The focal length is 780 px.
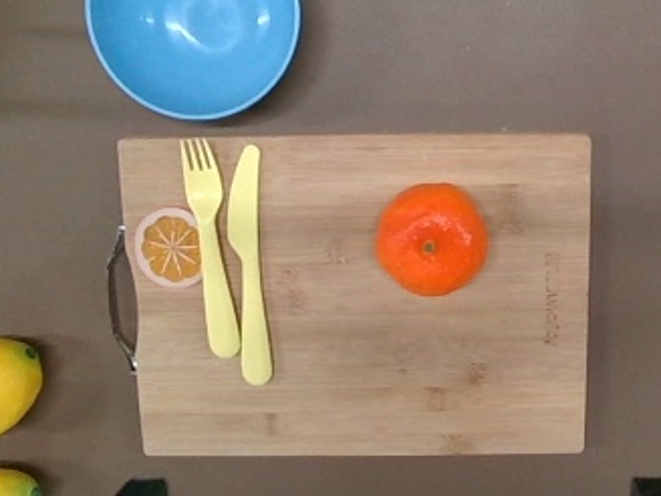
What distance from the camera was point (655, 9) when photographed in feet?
1.642

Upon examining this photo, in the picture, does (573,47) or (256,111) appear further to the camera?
(256,111)

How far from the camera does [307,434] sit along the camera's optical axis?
1.954 ft

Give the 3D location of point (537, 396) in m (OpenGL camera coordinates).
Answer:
(0.151, -0.109, -0.563)

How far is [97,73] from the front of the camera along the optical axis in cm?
57.1

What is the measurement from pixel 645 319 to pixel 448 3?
0.268 meters

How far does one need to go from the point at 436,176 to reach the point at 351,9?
0.129 m

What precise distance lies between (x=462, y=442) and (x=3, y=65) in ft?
1.394

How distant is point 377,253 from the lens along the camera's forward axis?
51.1 centimetres

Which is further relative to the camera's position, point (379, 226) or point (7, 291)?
point (7, 291)

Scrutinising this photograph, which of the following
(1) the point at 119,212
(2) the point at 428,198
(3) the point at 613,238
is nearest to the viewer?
(2) the point at 428,198

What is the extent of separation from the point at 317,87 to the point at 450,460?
29.4 centimetres

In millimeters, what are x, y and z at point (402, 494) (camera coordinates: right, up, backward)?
(56, -188, -606)

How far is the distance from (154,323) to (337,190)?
16.6 cm

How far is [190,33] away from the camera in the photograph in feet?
1.787

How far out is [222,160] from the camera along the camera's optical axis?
1.825ft

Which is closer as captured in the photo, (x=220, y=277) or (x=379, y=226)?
(x=379, y=226)

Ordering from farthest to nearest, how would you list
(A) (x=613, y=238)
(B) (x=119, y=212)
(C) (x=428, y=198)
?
(B) (x=119, y=212), (A) (x=613, y=238), (C) (x=428, y=198)

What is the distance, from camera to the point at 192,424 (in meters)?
0.606

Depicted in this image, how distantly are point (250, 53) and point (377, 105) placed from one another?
93mm

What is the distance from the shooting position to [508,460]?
1.926 ft

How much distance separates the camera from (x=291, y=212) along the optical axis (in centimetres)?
55.9

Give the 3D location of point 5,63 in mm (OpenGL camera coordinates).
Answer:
(-226, 130, -579)
